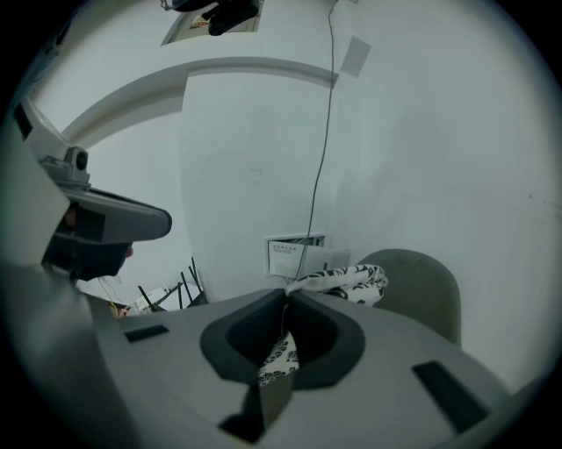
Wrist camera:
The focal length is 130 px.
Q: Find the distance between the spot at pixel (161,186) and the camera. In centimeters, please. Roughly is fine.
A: 50 centimeters
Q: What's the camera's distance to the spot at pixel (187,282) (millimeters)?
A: 647 millimeters
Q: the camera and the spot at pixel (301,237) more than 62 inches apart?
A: no
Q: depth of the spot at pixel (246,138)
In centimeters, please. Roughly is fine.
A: 47 centimeters
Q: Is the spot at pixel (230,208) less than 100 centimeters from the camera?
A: yes
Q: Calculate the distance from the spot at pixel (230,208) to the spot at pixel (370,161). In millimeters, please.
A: 616 millimeters
